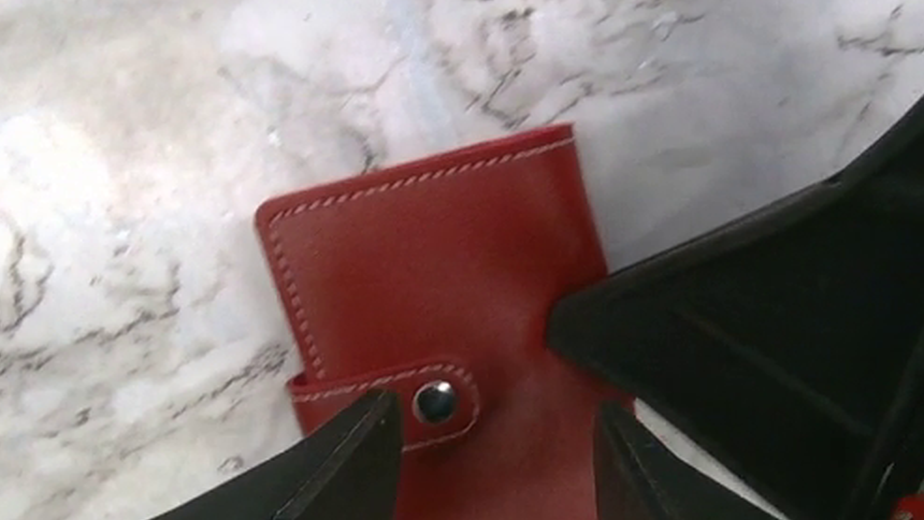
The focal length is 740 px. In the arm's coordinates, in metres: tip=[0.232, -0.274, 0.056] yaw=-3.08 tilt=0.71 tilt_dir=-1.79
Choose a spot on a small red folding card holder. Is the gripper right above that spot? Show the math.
Small red folding card holder: pixel (423, 272)
Going straight down, the gripper lands at: (472, 390)
Gap right in the image ≈ -0.010 m
Gap up in the image ≈ 0.027 m
Image right, in the arm's axes = (cos(yaw), sin(yaw)) = (cos(-3.08), sin(-3.08)) = (-0.998, -0.062)
Image up, in the arm's axes = (-sin(yaw), cos(yaw)) = (0.062, -0.998)
Move = gap right × image right + gap up × image up = -0.010 × (-0.998, -0.062) + 0.027 × (0.062, -0.998) = (0.012, -0.026) m
Goal = tip + move = (0.232, -0.274) + (0.012, -0.026) = (0.244, -0.300) m
Length of the move = √(0.012² + (-0.026)²) = 0.029 m
Lined up (within 0.02 m)? 0.029 ≥ 0.02, so no
